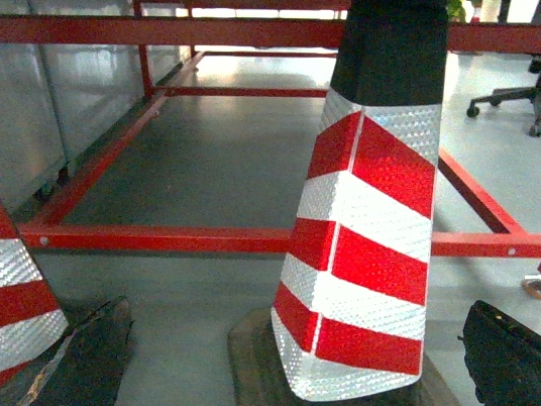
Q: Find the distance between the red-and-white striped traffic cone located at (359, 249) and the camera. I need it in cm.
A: approx. 49.4 centimetres
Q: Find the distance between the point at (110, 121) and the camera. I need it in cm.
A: approx. 162.0 centimetres
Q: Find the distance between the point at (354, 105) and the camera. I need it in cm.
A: approx. 44.2 centimetres
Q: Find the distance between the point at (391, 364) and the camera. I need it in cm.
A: approx. 57.5 centimetres
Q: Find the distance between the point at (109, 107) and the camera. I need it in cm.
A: approx. 160.7 centimetres
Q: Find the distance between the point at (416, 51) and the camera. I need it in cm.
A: approx. 42.8 centimetres
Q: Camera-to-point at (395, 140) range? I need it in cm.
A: approx. 45.3 centimetres
